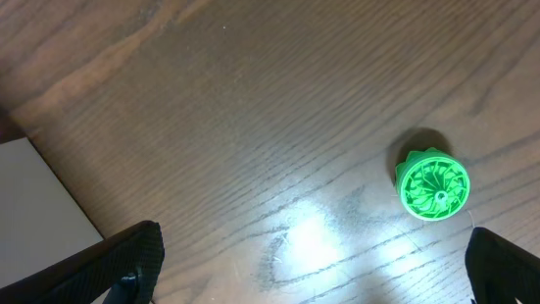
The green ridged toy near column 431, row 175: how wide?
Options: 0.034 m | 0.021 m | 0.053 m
0.053 m
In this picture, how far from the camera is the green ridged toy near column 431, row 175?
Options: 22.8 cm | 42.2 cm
22.8 cm
